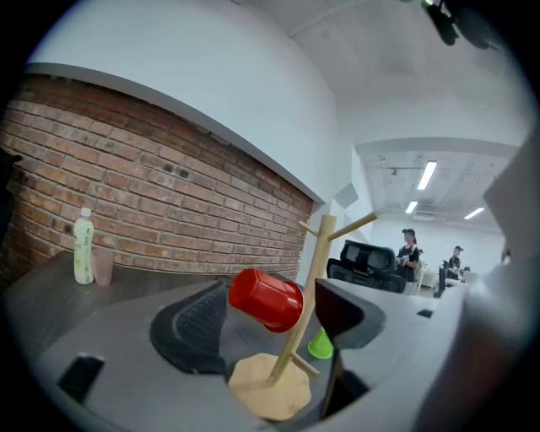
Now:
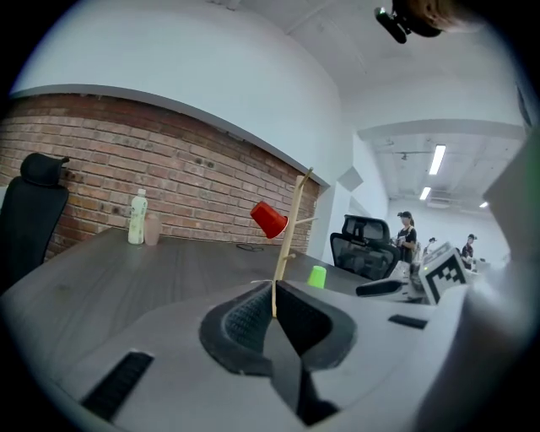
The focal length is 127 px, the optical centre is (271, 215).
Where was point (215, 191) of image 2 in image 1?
[188, 208]
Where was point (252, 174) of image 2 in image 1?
[238, 187]
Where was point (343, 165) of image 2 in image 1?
[341, 181]
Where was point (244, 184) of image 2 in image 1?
[227, 200]
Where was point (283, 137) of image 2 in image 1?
[279, 144]
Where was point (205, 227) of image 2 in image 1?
[174, 256]
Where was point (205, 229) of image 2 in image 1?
[174, 258]
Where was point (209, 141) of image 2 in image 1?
[185, 142]
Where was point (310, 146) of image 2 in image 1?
[308, 158]
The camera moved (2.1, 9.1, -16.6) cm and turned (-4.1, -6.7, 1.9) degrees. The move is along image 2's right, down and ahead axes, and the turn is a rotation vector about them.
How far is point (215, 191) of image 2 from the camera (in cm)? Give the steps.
Match in image 1: (188, 208)
Lens distortion: too large to triangulate
Depth ≈ 72.0 cm
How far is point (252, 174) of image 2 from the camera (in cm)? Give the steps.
Match in image 1: (238, 187)
Lens distortion: small
Without the rotation = (238, 187) rotated by (4.1, 6.7, -1.9) degrees = (252, 179)
Shift in y = 179 − 174 = 5 px, too small to triangulate
Depth ≈ 85.4 cm
